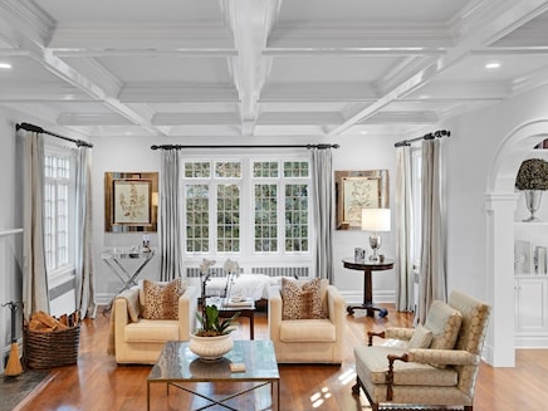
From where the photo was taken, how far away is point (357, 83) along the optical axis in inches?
186

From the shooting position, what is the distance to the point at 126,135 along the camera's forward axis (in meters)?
7.65

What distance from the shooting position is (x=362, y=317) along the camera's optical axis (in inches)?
288

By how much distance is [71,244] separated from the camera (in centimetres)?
712

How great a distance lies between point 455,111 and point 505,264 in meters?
1.84

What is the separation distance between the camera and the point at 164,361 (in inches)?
154

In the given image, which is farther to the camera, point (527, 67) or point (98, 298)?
point (98, 298)

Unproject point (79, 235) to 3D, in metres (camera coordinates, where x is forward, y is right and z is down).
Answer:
(7.12, -2.79, 0.43)

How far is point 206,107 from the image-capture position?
19.2ft

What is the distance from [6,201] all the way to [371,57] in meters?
3.86

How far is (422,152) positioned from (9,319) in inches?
204

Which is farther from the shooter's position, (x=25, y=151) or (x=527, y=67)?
(x=25, y=151)

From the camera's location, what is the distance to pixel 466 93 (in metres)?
4.86

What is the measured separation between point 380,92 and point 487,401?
280 centimetres

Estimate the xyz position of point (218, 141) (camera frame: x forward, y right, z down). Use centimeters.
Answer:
(790, -89, -101)

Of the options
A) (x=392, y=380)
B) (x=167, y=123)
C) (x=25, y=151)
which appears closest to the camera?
(x=392, y=380)

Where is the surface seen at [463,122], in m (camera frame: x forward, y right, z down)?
(5.87, 2.14, -0.95)

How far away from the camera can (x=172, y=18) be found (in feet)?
9.18

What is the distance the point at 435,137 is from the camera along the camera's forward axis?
20.8 feet

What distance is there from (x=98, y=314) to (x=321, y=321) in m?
3.66

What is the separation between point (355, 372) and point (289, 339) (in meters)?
0.69

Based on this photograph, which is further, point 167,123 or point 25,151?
point 167,123

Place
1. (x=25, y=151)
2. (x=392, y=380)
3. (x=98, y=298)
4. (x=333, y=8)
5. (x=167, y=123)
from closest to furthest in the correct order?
1. (x=333, y=8)
2. (x=392, y=380)
3. (x=25, y=151)
4. (x=167, y=123)
5. (x=98, y=298)
